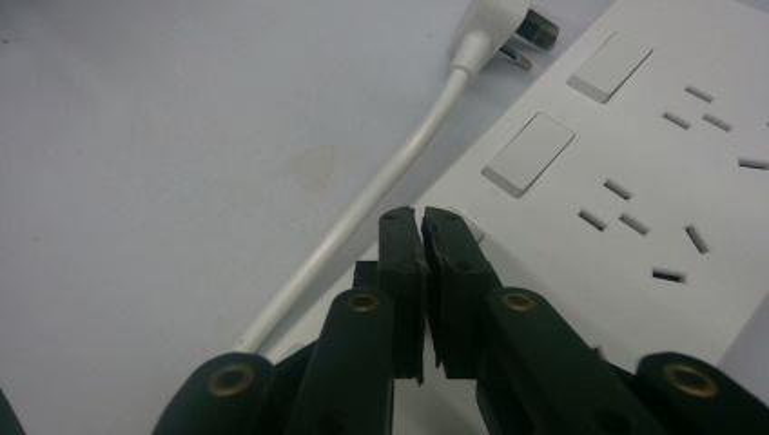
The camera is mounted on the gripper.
- The small switch at (612,64) — how wide is it in reality? Give it in inches. Reply in plain English.
- Close to 0.5 in.
- Now find how far the small switch at (612,64) is from the white power strip at (622,225). Give it in inches. Reply in plain English.
- Somewhere around 2.3 in.
